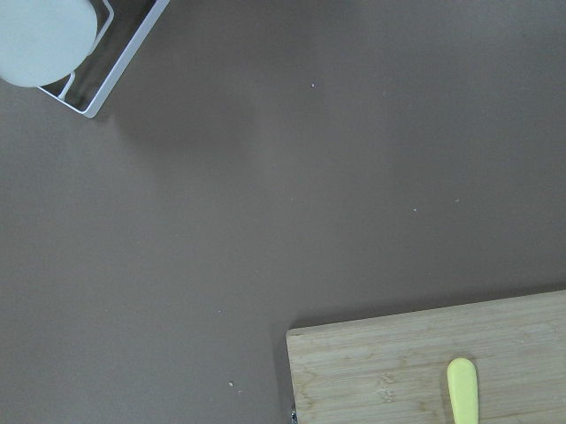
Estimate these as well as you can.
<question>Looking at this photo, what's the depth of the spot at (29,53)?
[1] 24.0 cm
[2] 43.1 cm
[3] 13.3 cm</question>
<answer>1</answer>
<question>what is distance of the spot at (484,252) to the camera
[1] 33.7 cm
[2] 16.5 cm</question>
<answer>1</answer>
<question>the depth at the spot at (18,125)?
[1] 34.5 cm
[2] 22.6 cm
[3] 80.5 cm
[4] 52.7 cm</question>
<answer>1</answer>
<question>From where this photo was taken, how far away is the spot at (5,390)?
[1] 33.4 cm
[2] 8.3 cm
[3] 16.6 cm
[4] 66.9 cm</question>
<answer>1</answer>
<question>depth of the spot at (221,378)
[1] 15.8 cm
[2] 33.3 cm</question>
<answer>2</answer>
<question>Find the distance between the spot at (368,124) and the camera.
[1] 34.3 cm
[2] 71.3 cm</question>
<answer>1</answer>
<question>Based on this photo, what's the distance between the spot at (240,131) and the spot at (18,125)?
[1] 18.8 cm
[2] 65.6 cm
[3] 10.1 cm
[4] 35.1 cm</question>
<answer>1</answer>
